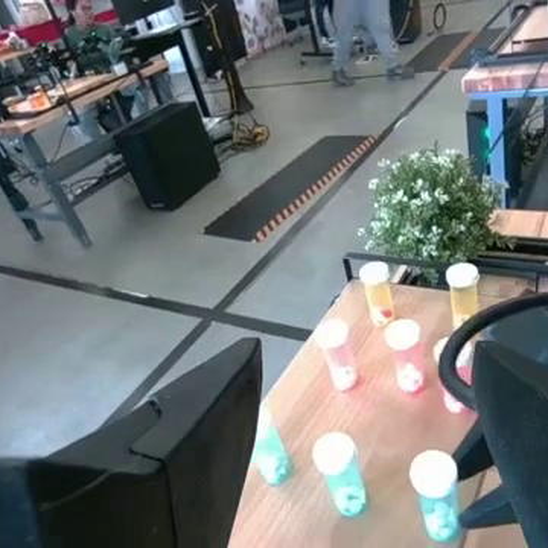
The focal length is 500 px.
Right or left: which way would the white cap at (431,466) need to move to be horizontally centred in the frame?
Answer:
left
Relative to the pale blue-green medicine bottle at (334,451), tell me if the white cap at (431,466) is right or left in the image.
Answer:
right
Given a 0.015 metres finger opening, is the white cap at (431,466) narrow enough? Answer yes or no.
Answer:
no
